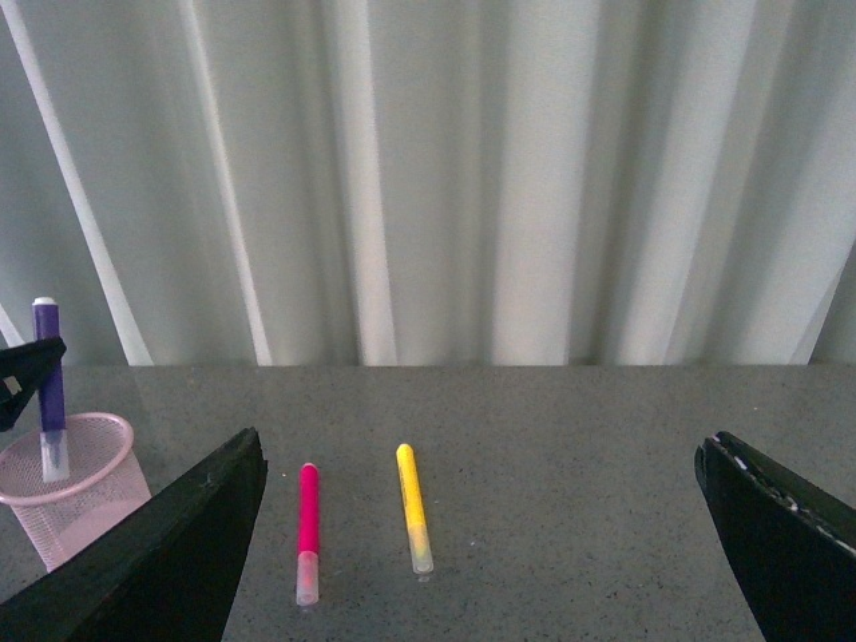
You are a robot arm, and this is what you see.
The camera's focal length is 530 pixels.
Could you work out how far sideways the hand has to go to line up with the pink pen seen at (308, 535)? Left 0.104 meters.
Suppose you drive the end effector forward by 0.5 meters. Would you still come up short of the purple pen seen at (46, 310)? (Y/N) N.
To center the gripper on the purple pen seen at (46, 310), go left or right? Left.
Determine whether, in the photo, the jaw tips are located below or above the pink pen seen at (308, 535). Above.
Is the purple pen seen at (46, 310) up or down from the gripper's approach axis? Down.
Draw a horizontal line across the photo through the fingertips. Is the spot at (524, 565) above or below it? Below.
